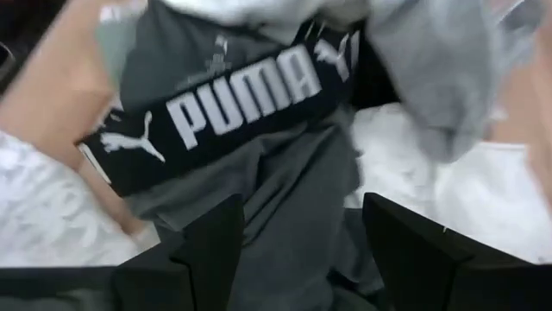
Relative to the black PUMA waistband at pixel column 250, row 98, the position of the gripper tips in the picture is lower.
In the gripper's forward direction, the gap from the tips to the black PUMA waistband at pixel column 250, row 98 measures 6.4 cm.
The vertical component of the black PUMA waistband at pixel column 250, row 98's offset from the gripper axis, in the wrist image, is 3.0 cm up.
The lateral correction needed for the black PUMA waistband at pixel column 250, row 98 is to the left.
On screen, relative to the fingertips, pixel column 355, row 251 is lower.
